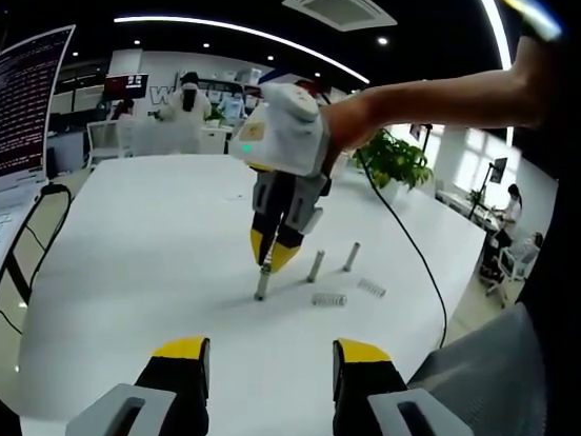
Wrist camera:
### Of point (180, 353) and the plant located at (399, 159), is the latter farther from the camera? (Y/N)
Y

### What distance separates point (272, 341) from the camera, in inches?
9.3 inches

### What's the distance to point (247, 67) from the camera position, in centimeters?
489.5 centimeters

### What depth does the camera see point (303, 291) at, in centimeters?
33.3 centimeters

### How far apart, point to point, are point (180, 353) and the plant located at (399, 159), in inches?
37.3 inches

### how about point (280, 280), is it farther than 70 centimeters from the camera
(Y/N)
N

